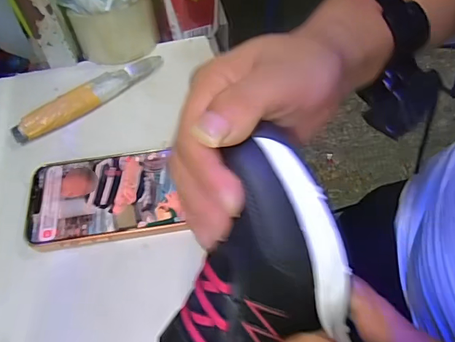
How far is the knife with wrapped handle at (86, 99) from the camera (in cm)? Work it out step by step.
Edge pixels: (13, 137), (161, 58)
Physical size ≈ 17.4 cm
Size in the image = √((161 - 13)² + (137 - 58)²) = 168 px
Focal length ≈ 410 px
Distance from the camera = focal length × physical size / size in the image = 410 × 17.4 / 168 = 42.5 cm
